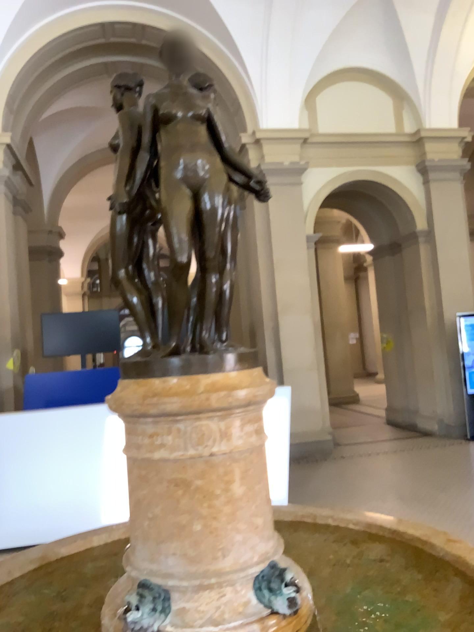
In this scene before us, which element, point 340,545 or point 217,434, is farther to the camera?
point 340,545

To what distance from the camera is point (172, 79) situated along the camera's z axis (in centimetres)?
162

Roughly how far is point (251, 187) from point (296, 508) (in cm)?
152

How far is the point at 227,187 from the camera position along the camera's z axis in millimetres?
1620

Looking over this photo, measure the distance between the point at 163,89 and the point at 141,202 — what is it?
356 millimetres

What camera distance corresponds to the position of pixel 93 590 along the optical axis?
212 centimetres

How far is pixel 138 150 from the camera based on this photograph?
1668mm

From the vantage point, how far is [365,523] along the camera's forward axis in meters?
2.25

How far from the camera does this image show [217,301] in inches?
66.3

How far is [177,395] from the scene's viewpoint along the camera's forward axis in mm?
1482

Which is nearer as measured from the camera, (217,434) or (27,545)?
(217,434)

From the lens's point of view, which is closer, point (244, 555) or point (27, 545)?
point (244, 555)

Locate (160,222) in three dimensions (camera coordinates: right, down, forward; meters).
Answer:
(-0.22, -0.27, 1.53)

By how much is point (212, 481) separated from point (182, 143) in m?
0.97

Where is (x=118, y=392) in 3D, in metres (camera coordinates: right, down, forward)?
(-0.35, 0.23, 1.55)

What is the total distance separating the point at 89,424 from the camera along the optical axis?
15.4 ft

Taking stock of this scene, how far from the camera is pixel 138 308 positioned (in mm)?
1713

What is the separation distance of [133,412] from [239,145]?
905 millimetres

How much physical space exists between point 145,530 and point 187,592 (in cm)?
20

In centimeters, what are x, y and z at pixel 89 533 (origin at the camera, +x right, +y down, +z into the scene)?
(-67, 98, 239)

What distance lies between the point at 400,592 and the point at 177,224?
143 centimetres
